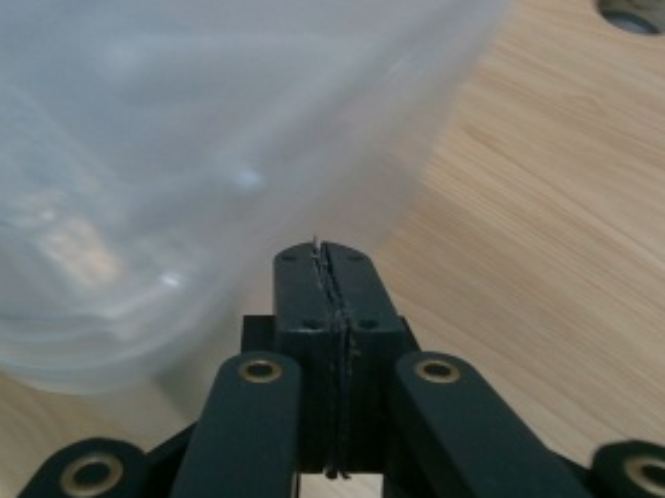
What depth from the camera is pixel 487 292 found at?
0.23 metres

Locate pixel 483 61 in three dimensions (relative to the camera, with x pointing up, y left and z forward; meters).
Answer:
(0.107, -0.084, 0.308)

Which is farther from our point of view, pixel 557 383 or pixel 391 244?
pixel 391 244

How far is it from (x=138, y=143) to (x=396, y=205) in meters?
0.13

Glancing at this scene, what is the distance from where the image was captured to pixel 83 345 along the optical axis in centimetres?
19.4

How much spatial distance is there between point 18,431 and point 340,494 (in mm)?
119

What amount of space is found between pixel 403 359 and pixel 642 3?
0.37 metres

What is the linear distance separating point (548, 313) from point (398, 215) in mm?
74

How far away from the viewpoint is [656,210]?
259mm

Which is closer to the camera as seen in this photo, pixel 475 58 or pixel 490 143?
pixel 490 143

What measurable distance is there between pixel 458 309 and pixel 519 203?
2.60 inches

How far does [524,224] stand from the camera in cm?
24.8

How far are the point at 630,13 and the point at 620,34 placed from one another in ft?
0.10

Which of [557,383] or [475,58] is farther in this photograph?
[475,58]

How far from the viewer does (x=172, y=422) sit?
0.19 meters

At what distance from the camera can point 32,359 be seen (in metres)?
0.19

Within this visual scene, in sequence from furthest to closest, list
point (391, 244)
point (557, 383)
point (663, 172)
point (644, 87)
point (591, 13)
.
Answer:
point (591, 13)
point (644, 87)
point (663, 172)
point (391, 244)
point (557, 383)

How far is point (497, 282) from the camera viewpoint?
23.1 cm

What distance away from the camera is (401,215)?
9.68 inches

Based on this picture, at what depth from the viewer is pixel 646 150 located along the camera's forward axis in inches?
11.00

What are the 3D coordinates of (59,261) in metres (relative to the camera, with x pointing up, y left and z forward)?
(-0.005, 0.116, 0.210)

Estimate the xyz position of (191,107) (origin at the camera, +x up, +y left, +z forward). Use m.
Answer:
(0.073, 0.073, 0.263)

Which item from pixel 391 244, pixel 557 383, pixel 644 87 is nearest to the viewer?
pixel 557 383
